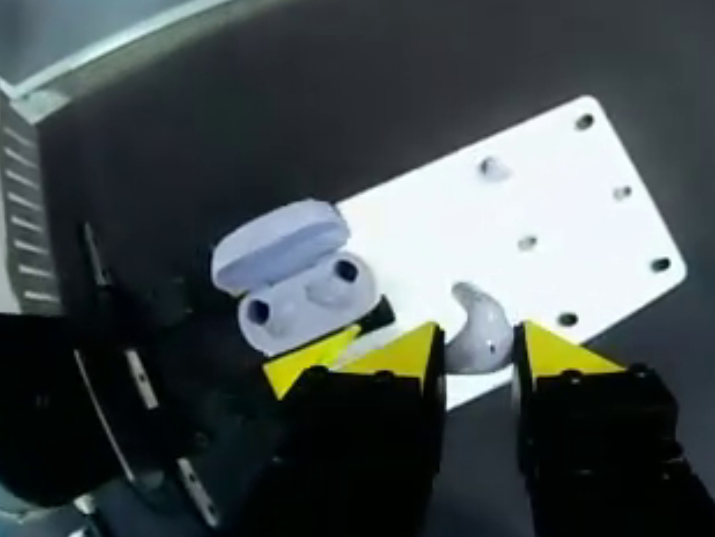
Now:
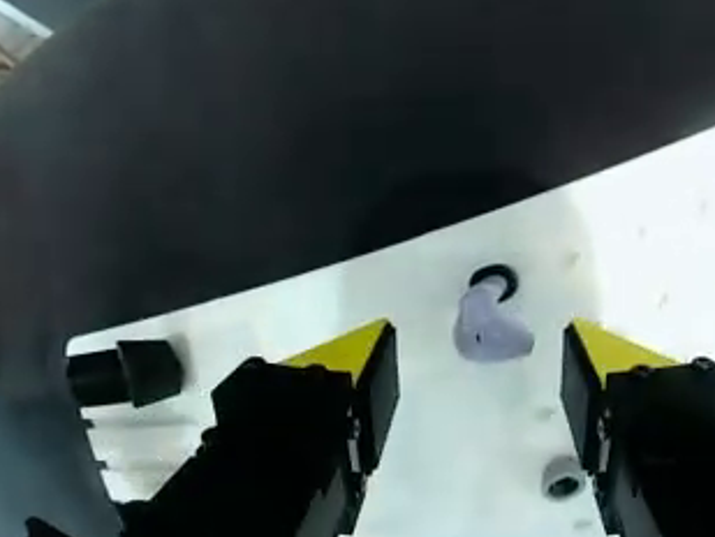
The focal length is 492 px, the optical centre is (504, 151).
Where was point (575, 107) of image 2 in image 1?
[508, 102]
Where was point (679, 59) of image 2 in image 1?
[547, 82]
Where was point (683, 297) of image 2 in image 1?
[558, 168]
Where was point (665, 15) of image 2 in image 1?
[541, 64]
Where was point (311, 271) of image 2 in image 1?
[407, 173]
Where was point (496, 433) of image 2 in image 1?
[496, 227]
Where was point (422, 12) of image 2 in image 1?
[439, 64]
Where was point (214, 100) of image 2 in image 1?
[332, 103]
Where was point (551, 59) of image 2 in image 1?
[497, 84]
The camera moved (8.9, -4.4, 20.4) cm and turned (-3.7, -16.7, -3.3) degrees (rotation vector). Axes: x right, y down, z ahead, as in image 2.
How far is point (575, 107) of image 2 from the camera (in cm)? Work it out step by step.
Match in image 1: (508, 102)
Lens distortion: small
With the camera's turn undone = (508, 102) rotated by (3.7, 16.7, 3.3) degrees = (661, 71)
Parallax in x = 661 - 575 = 86 px
Pixels from centre = 661 - 504 = 157 px
Depth = (focal length * move right - pixels from centre * move ahead) / parallax = (492 * 8.9 - 157 * 20.4) / 86 = (4378.8 - 3202.8) / 86 = 1176 / 86 = 13.7 cm
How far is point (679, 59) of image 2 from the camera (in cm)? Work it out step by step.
Match in image 1: (547, 82)
Lens distortion: too large to triangulate
Estimated depth: about 14.3 cm
